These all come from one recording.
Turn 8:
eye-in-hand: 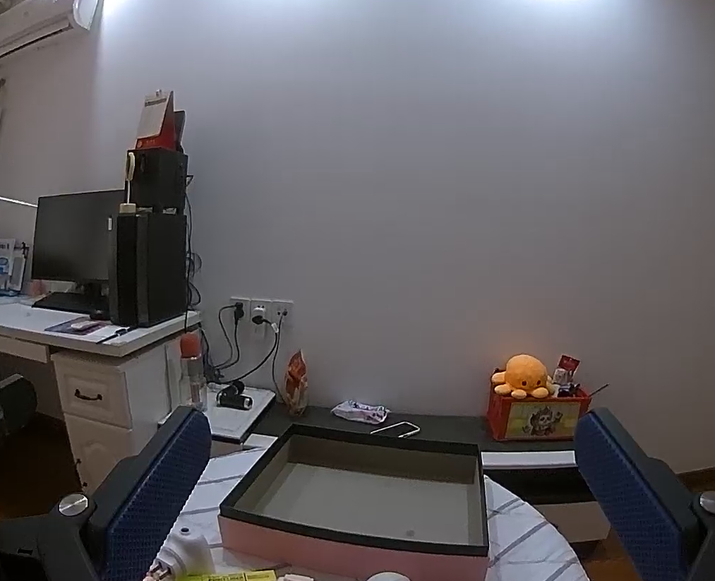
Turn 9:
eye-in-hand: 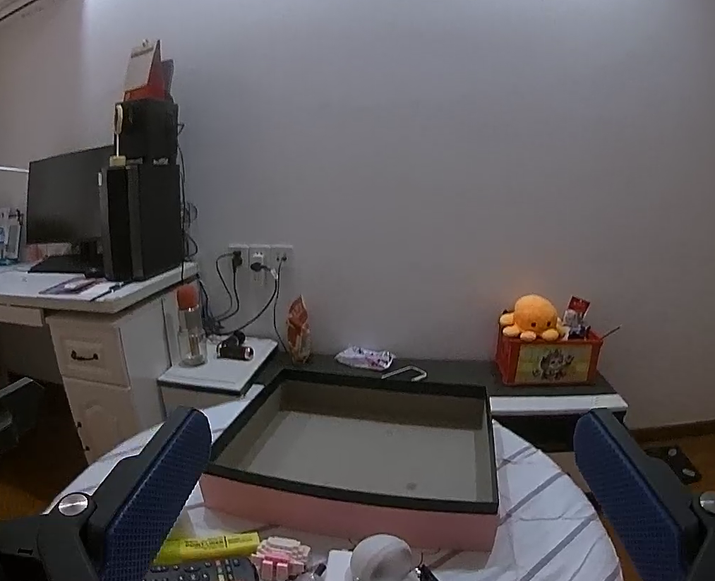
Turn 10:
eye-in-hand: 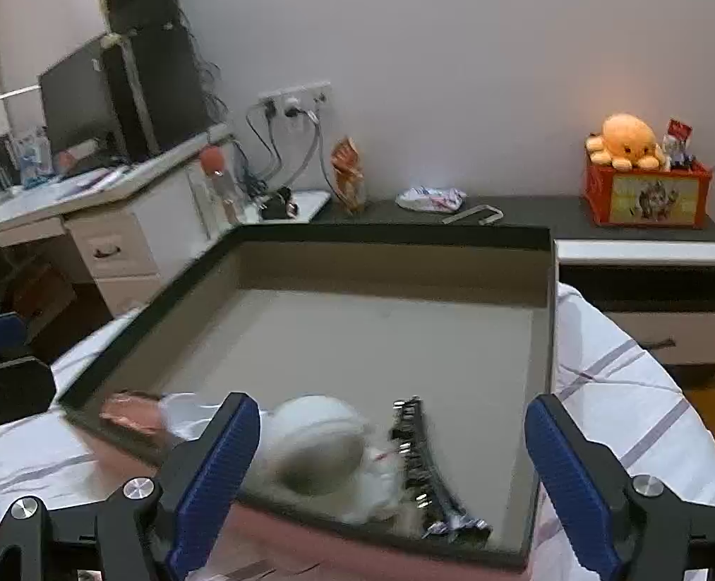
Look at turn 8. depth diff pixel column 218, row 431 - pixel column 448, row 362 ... -0.27m.
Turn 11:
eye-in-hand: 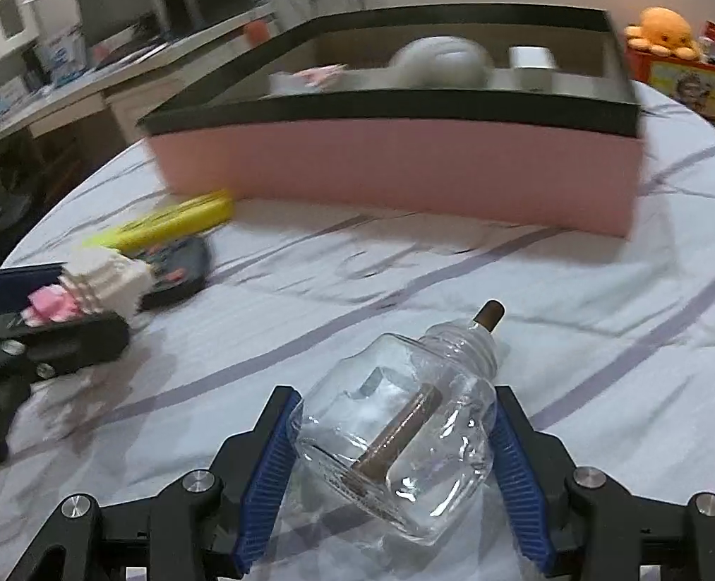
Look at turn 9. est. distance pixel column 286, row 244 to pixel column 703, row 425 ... 1.98m.
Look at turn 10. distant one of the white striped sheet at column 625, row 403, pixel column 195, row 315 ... Pixel column 195, row 315.
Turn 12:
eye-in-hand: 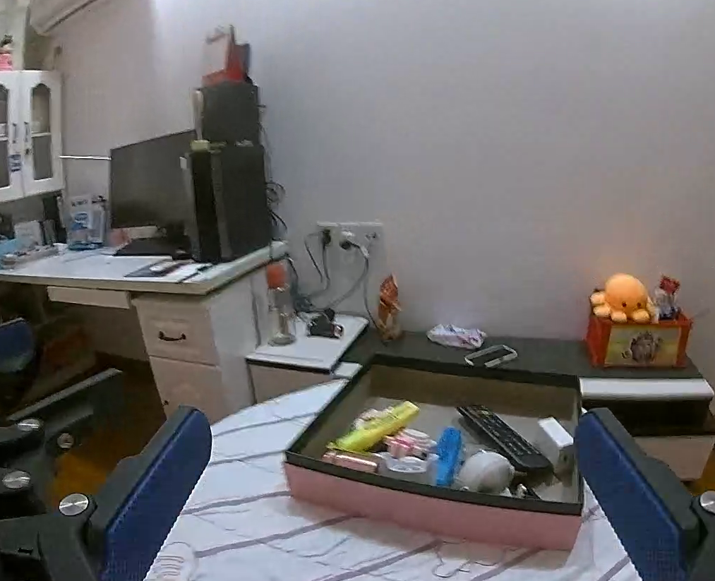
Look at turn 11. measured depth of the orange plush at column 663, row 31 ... 0.72m.
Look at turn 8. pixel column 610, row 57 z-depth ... 1.32m.
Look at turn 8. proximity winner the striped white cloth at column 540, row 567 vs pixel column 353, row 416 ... The striped white cloth at column 540, row 567.
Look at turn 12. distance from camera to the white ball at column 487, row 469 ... 0.34m.
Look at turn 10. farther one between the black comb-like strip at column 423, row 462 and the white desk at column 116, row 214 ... The white desk.
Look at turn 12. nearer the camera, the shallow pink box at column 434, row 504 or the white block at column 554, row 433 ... The shallow pink box.
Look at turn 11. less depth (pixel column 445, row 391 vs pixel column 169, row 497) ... Pixel column 169, row 497.
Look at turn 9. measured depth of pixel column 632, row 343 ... 1.43m.
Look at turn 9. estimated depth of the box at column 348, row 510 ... 0.34m.
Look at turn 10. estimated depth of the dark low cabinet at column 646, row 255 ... 0.84m.
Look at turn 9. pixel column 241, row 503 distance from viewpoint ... 0.37m.
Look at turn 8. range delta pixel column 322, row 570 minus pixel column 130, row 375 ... -0.74m.
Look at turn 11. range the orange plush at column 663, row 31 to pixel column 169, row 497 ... 1.21m.
